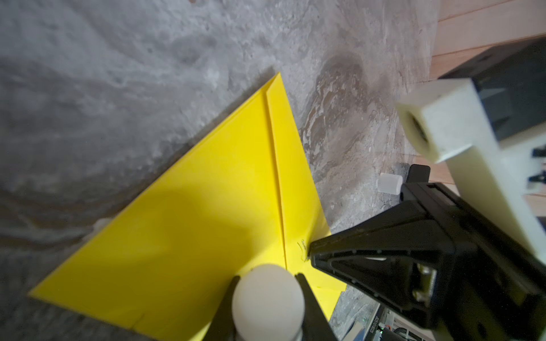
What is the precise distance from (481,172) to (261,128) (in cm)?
10.5

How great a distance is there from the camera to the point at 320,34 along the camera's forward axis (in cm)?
12.0

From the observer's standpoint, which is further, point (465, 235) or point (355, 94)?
point (355, 94)

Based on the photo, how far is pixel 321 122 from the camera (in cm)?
13.7

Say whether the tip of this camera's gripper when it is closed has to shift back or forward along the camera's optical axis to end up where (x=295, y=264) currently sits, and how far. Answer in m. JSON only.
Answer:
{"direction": "forward", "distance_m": 0.043}

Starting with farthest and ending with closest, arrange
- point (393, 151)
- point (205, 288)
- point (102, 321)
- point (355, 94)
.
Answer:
point (393, 151), point (355, 94), point (205, 288), point (102, 321)

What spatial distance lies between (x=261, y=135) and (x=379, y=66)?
0.615ft

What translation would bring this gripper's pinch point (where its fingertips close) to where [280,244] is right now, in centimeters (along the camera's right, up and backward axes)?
(0.9, 1.1, -2.6)

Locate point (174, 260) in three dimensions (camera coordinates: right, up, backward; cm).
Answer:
(-3.5, -3.0, -7.3)

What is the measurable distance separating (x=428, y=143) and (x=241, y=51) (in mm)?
95

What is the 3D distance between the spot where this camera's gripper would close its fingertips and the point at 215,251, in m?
0.03

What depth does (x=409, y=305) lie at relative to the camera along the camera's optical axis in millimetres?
120

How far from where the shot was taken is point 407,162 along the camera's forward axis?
41.8 cm

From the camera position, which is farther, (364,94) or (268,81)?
(364,94)

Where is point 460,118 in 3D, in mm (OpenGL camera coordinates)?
(81, 22, -80)

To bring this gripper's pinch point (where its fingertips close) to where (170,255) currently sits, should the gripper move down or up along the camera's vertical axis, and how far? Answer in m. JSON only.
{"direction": "up", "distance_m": 0.023}

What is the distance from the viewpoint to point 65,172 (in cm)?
5.0

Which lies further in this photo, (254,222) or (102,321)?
(254,222)

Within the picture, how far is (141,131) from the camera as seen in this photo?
0.06 metres

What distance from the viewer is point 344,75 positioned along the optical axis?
15.0cm

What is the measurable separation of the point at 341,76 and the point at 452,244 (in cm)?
12.1

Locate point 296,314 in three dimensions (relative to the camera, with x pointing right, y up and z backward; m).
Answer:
(0.009, -0.041, -0.061)

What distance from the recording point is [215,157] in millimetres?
79

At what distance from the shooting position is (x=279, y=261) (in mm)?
122

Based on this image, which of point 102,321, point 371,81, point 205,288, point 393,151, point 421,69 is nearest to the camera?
point 102,321

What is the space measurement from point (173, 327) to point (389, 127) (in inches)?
11.98

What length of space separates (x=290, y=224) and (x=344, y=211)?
9.6 cm
